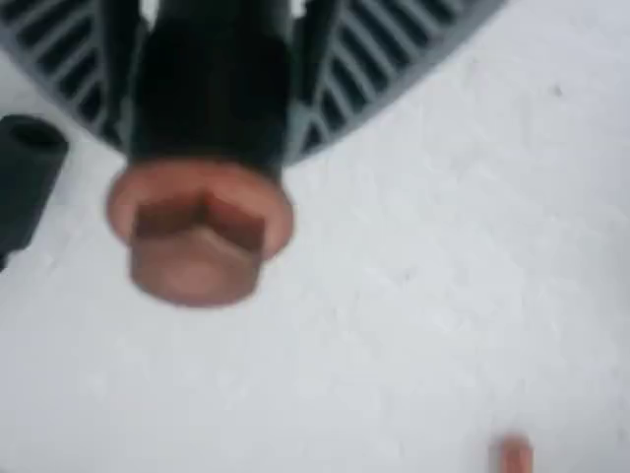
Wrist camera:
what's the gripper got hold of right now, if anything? It's holding a black cylindrical part with a copper-coloured hex-head piece at its end.
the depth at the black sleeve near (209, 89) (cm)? 10.5
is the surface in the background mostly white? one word Yes
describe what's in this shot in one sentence Ribbed gripper fingers hold a black cylinder with a copper-coloured hex head over a white surface, with a dark hollow tube at the left edge and a small copper-coloured piece at the bottom right.
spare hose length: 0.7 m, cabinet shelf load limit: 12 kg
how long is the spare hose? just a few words 0.7 m
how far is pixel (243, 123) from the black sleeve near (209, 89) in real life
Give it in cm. 1.1
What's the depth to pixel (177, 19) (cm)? 11.3
